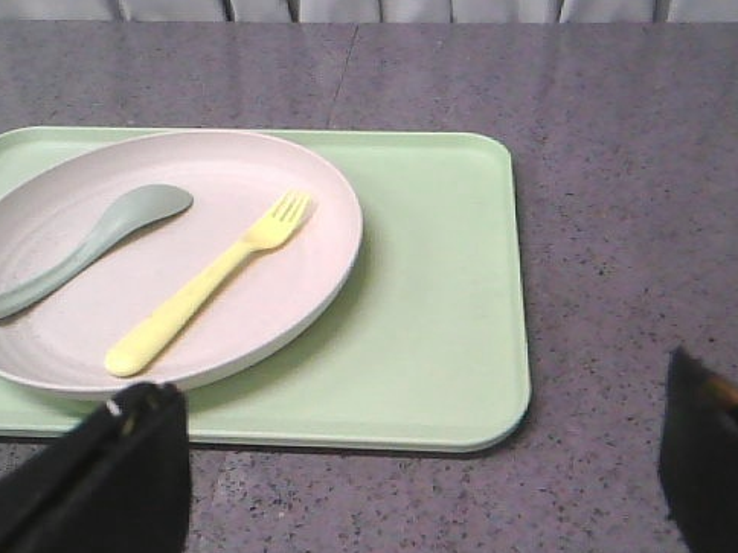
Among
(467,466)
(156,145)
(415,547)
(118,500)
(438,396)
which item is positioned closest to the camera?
(118,500)

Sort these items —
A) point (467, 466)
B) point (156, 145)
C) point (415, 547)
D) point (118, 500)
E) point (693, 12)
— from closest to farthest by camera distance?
point (118, 500) < point (415, 547) < point (467, 466) < point (156, 145) < point (693, 12)

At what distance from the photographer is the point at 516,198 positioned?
1.601 ft

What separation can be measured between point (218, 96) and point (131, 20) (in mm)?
202

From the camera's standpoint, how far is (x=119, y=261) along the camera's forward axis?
45.5 centimetres

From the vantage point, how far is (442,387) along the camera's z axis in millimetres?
372

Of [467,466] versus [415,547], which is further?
[467,466]

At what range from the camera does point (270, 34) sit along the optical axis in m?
0.710

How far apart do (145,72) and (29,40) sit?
0.146m

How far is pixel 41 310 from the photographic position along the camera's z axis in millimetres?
427

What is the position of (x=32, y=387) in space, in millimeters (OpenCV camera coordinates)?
(-152, 50, 356)

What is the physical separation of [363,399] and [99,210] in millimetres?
229

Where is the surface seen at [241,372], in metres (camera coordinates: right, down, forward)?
(-0.064, 0.048, 0.388)

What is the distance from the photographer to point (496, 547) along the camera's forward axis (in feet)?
1.025

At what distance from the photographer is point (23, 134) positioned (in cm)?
56.5

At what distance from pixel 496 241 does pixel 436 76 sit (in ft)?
0.748

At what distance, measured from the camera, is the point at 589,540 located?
1.025 ft

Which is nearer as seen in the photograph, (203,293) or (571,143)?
(203,293)

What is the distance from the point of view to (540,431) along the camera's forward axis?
0.352 metres

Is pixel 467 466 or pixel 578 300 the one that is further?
pixel 578 300

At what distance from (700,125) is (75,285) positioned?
44.2 centimetres

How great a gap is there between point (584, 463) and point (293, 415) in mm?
136

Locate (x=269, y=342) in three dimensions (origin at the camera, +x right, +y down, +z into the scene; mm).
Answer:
(-47, 31, 362)
